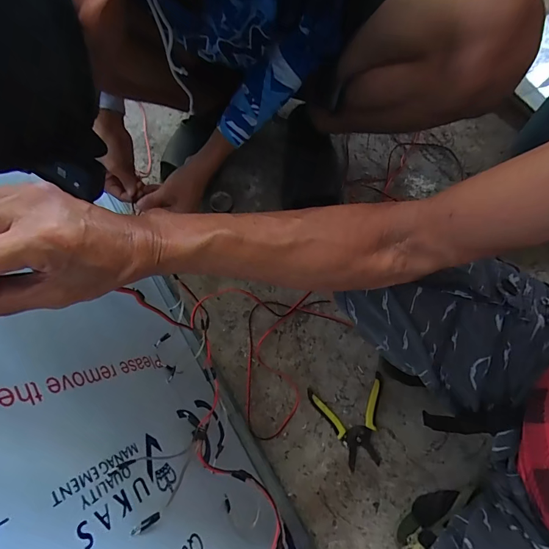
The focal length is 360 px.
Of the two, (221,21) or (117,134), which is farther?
(117,134)

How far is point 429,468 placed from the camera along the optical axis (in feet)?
2.119

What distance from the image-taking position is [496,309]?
1.305ft

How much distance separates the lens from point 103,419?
40.1 centimetres

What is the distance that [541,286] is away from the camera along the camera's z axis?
0.415 metres

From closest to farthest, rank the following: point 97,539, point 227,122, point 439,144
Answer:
point 97,539 → point 227,122 → point 439,144

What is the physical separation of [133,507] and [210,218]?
1.018 feet

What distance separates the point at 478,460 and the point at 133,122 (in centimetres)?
97.9

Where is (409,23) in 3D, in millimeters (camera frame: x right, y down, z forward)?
(143, -265, 377)

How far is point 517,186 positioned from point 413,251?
0.308 feet

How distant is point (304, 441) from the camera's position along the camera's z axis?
0.649 meters

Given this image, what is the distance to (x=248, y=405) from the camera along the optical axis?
663 mm

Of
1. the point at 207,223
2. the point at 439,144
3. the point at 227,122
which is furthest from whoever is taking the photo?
the point at 439,144

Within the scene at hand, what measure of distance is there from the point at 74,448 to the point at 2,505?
7.9cm

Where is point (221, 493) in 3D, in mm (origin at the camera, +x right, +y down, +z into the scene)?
(-75, 308, 502)

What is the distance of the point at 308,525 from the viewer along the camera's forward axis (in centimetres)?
61.9

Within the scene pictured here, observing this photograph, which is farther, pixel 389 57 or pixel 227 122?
pixel 227 122

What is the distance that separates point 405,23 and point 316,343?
514 millimetres

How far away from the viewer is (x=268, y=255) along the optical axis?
29.6 cm

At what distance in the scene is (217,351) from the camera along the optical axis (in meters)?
0.685

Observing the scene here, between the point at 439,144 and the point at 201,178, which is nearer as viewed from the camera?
the point at 201,178

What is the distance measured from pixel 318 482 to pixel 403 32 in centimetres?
68.4

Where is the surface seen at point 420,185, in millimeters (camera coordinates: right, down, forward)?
(321, -197, 785)
